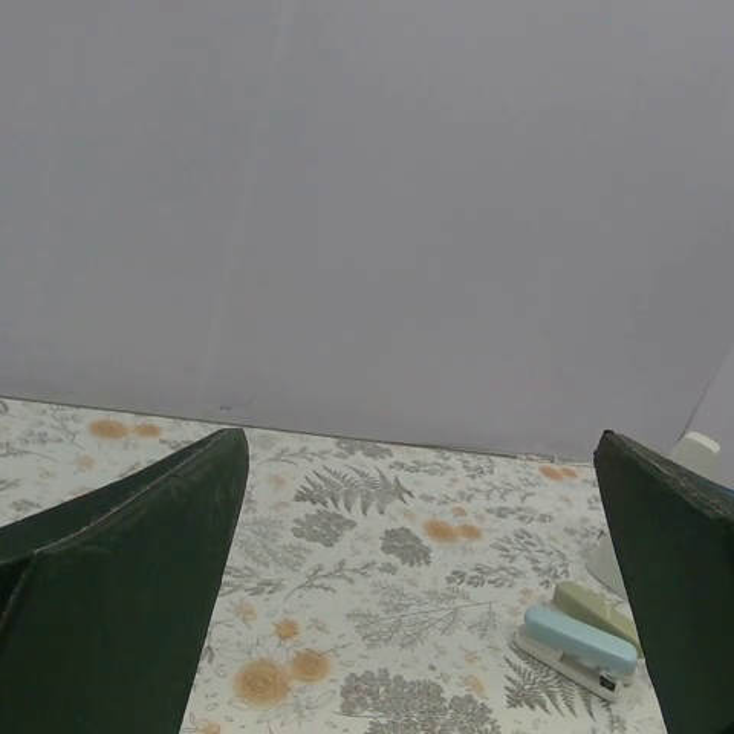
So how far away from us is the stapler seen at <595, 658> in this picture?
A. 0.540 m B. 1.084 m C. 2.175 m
A
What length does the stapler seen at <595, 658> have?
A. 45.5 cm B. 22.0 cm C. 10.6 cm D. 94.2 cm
C
